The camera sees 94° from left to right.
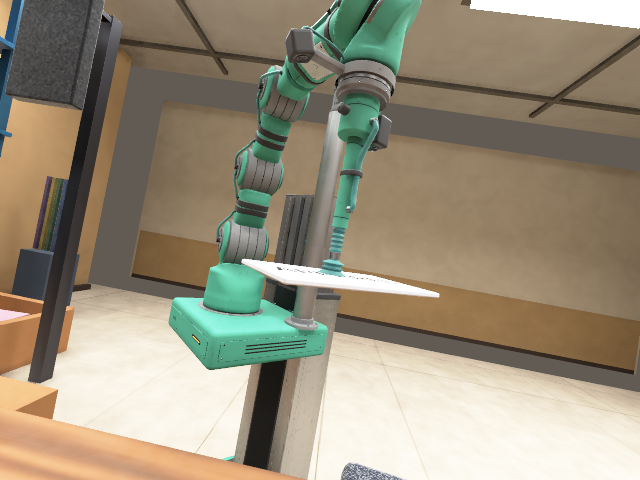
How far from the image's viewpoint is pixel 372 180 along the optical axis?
5.128 metres

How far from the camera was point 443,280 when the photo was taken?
4.988 metres

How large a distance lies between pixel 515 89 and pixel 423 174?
74.51 inches

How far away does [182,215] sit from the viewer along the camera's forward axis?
17.464 feet

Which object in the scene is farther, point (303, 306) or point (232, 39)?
point (232, 39)

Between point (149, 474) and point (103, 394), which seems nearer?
point (149, 474)

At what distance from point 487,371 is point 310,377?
3.575 metres

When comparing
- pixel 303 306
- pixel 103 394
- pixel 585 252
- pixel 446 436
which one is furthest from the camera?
pixel 585 252

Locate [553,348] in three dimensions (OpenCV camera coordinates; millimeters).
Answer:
(3774, 1754, 4816)

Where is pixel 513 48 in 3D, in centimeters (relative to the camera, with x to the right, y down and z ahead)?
(177.9, -176.1, 273.9)

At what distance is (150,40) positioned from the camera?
3622 millimetres

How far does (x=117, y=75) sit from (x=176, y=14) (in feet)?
4.824

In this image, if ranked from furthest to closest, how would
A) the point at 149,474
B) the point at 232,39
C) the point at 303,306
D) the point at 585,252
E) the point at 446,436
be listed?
the point at 585,252, the point at 232,39, the point at 446,436, the point at 303,306, the point at 149,474

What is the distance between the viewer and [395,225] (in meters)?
5.073

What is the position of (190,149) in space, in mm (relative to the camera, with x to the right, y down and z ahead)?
(-2329, -1628, 5360)

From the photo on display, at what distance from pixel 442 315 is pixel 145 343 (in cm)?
427.3

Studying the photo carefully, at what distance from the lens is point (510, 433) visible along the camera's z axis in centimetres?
220.4

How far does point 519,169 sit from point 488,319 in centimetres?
254.8

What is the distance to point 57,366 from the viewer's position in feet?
6.613

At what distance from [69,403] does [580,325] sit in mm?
6435

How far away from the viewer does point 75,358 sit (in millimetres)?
2162

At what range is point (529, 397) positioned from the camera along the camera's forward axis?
2.979 m

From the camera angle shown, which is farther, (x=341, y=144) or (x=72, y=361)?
(x=72, y=361)
